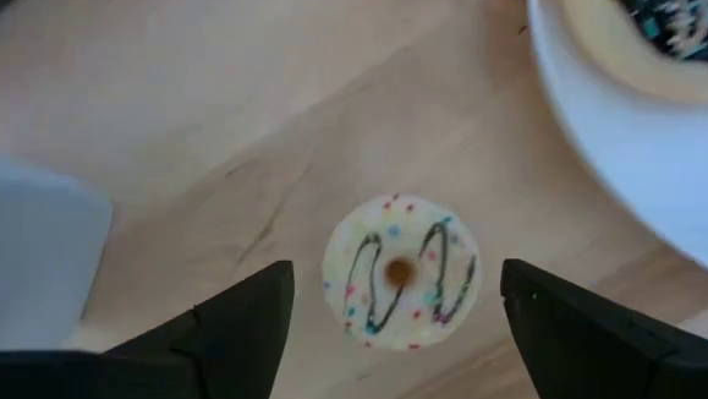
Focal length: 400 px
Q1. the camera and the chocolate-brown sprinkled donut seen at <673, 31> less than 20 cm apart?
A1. yes

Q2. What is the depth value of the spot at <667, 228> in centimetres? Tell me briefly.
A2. The spot at <667, 228> sits about 11.3 cm away.

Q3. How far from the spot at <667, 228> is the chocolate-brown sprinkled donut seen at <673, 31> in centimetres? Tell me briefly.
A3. Approximately 5.4 cm.

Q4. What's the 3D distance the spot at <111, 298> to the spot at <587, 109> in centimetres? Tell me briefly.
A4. They're about 17.2 cm apart.

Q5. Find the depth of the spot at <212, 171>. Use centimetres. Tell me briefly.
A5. It's about 13.9 cm away.

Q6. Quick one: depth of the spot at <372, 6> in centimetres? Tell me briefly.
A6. Roughly 13.8 cm from the viewpoint.

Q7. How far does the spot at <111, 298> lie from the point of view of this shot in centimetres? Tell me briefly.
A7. I'd estimate 14.0 cm.

